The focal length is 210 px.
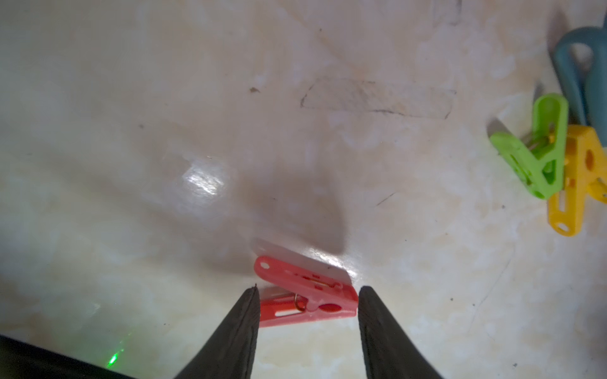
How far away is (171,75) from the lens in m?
0.078

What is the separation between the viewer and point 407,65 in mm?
88

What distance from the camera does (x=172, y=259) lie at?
9.9 centimetres

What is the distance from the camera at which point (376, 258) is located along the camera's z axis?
11.3 centimetres

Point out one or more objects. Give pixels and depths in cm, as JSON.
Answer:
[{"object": "red peg", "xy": [279, 271], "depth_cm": 9.9}]

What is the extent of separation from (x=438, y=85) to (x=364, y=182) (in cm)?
5.0

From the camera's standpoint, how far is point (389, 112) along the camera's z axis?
9.2 centimetres

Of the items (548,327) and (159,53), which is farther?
(548,327)

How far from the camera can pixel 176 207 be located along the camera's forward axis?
0.302 ft

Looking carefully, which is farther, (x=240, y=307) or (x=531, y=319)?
(x=531, y=319)

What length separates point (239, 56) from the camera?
0.079 metres

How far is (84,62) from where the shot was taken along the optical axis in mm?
74

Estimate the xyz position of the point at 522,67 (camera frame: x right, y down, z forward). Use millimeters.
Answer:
(97, -48, 94)

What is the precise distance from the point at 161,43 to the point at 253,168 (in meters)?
0.052

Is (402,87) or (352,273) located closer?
(402,87)

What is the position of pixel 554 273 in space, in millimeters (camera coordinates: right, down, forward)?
(157, 53, 133)

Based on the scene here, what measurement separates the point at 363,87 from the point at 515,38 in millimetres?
69

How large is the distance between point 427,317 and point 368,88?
0.428ft
